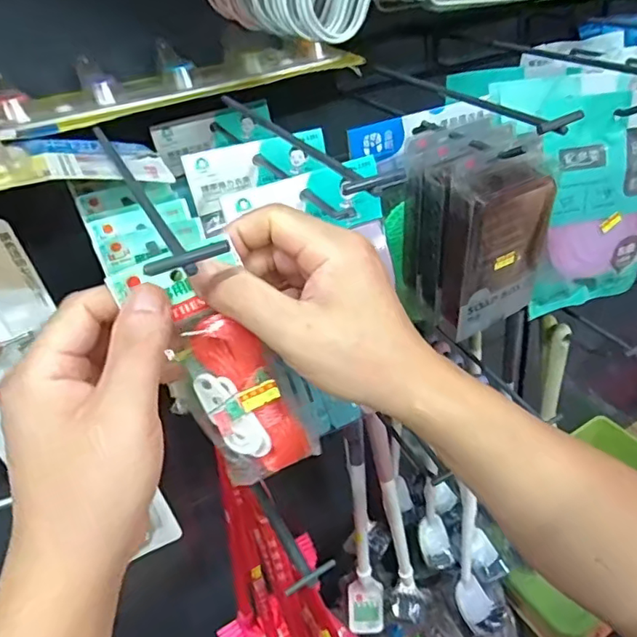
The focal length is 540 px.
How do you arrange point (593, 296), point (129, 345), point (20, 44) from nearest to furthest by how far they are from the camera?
1. point (129, 345)
2. point (20, 44)
3. point (593, 296)

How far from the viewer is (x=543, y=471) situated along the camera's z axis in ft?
0.970

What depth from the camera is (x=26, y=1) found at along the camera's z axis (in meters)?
0.495

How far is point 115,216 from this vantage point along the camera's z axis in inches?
15.68

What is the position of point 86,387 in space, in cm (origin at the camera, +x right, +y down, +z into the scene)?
(-10.3, 3.1, 27.1)

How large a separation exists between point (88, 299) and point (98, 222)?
0.427ft

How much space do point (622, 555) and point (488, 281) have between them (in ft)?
0.746

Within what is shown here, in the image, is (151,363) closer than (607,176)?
Yes

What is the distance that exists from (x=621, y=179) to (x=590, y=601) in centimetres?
35.8

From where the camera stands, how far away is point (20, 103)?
0.456 meters

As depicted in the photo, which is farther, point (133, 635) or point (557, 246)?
point (133, 635)

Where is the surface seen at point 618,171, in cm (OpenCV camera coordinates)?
(27.7, -13.6, 46.1)

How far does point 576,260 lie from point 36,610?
1.611ft

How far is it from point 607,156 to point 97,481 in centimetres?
46.0

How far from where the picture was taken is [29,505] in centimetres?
25.3

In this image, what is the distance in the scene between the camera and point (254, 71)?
1.694 ft

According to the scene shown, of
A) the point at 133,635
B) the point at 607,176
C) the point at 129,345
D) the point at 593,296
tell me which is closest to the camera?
the point at 129,345

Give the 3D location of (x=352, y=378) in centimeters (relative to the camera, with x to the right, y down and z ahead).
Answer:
(1.9, 3.0, 27.7)

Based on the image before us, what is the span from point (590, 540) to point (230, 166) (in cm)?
37.6

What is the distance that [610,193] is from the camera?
1.540 feet

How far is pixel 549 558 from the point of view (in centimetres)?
31.3

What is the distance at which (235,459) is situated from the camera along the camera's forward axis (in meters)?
0.334

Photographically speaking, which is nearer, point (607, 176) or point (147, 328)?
point (147, 328)
